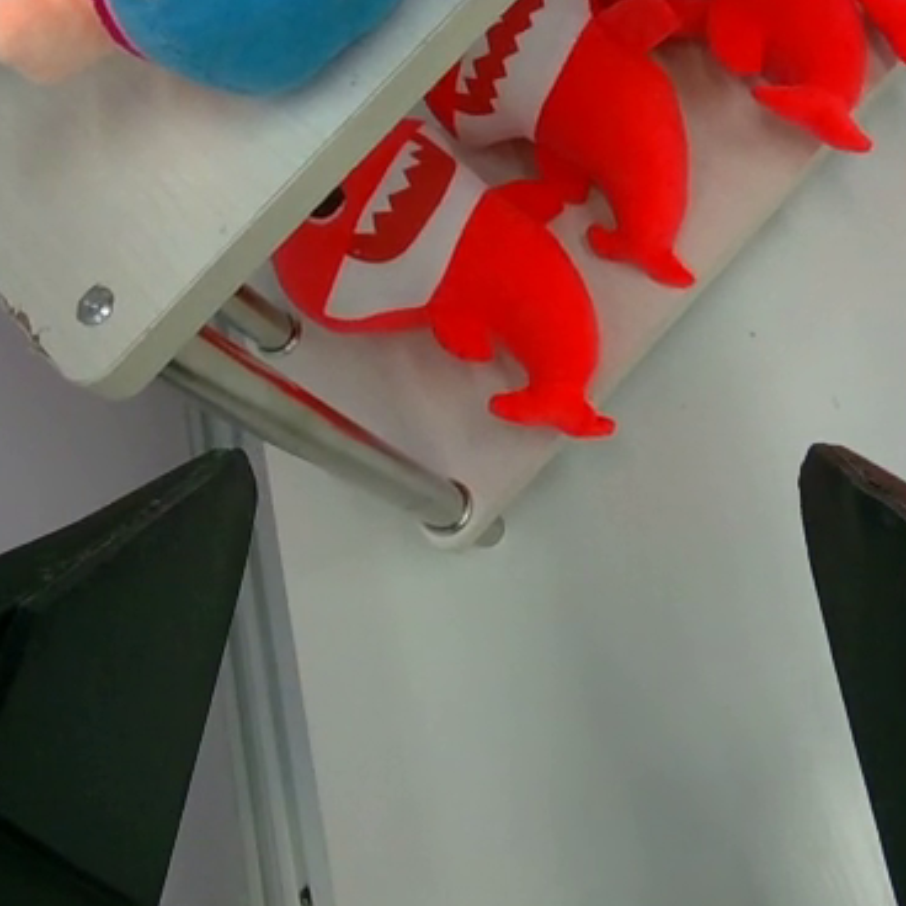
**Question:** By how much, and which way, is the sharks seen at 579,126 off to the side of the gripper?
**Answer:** It's 2.9 cm to the right.

